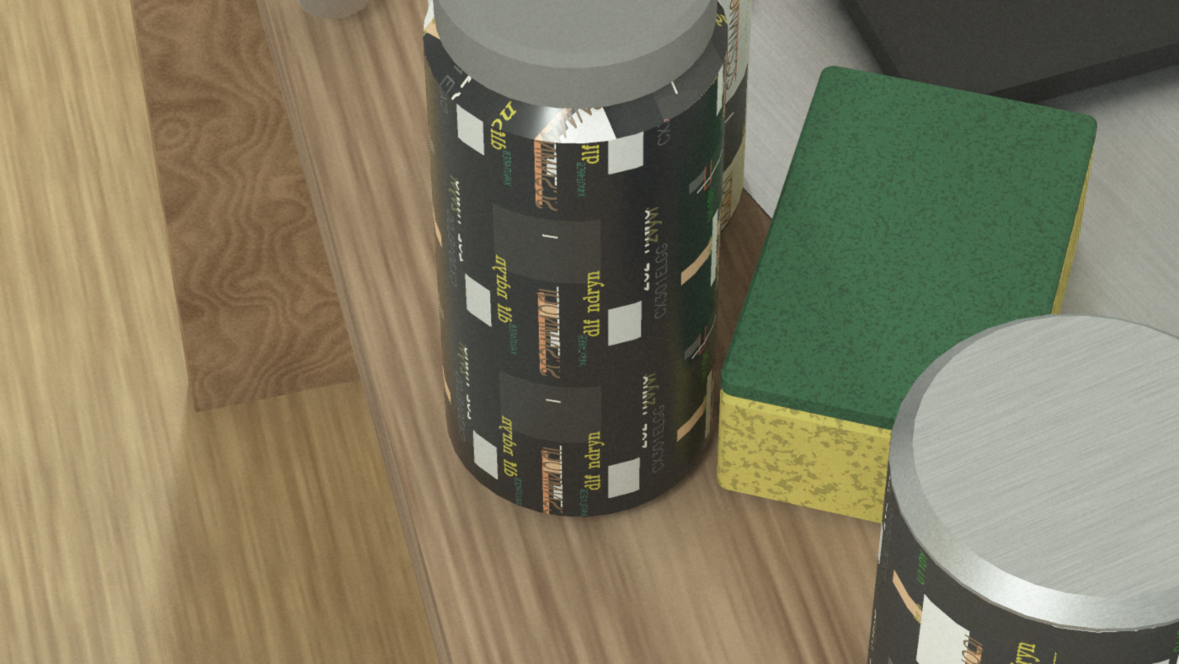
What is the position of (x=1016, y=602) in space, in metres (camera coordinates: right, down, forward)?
(0.076, 0.048, 0.583)

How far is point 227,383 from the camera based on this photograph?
1.589m

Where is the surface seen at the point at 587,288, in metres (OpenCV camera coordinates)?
(0.000, -0.009, 0.664)

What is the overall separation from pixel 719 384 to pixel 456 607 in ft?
0.284

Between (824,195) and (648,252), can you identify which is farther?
(824,195)

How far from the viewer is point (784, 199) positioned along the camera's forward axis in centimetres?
73.7

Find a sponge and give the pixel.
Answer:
[889, 273]

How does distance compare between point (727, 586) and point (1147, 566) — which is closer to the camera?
point (1147, 566)

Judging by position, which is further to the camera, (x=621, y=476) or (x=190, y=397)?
(x=190, y=397)

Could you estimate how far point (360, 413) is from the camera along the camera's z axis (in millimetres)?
1598

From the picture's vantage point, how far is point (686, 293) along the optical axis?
68.1 cm

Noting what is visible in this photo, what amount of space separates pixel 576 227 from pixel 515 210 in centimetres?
1.3

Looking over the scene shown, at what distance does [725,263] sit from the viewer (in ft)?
2.556

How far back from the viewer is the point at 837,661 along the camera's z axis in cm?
70.4

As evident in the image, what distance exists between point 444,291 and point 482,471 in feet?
0.165

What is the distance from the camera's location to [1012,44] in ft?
2.654

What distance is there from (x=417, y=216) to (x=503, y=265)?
5.01 inches

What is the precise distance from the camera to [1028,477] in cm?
59.7
